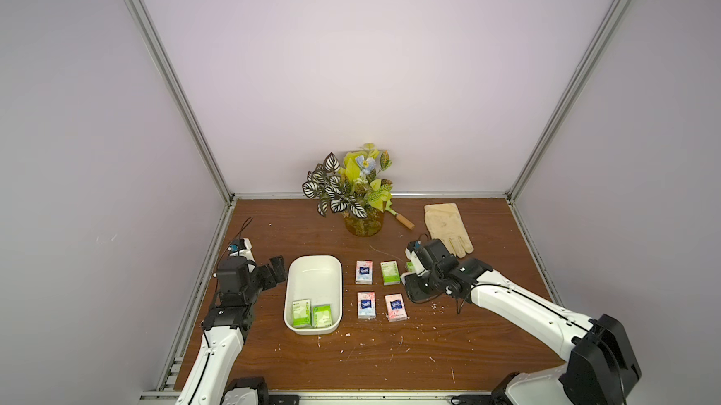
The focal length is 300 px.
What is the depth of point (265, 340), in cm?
87.0
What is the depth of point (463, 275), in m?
0.59
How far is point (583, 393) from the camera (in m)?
0.43
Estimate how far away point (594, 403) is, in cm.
42.8
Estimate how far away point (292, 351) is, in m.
0.85
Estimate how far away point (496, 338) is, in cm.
86.7
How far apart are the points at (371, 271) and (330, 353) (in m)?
0.28
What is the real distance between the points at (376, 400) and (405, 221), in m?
0.60
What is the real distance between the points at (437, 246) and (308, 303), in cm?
45.4
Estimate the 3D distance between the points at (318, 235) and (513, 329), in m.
0.69
